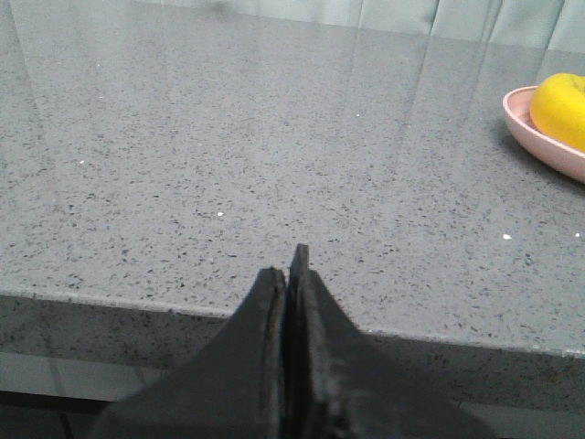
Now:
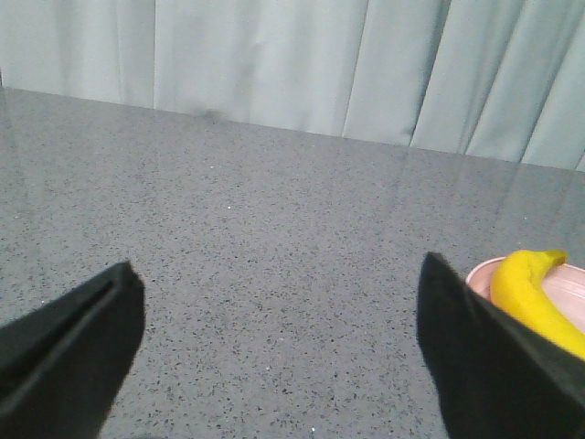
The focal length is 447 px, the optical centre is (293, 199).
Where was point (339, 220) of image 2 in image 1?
[361, 78]
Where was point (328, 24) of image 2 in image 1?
out of view
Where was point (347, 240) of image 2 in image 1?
[372, 90]
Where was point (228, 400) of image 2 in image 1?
[258, 179]
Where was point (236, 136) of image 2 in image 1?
[247, 24]
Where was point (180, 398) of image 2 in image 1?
[207, 176]
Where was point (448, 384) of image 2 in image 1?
on the gripper
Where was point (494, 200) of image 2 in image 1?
[523, 71]
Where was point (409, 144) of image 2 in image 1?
[430, 33]
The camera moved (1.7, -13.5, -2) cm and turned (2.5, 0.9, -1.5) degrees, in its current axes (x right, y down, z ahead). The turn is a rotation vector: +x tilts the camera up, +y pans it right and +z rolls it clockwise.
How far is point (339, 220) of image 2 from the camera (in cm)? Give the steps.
Match in image 1: (361, 78)
Lens distortion: small
Without the rotation = (361, 78) rotated by (-2.5, -0.9, 1.5) degrees = (356, 101)
Disparity in y = 101 - 220 = -119 px
Pixels from centre = 101 - 199 = -98 px
Depth = (focal length * move down - pixels from centre * move ahead) / disparity = (447 * (-13.5) - (-98) * (-2)) / (-119) = (-6034.5 - 196) / (-119) = -6230.5 / (-119) = 52.4 cm
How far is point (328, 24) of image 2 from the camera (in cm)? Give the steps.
Match in image 1: out of view, so can't triangulate
Estimated depth: about 67.2 cm
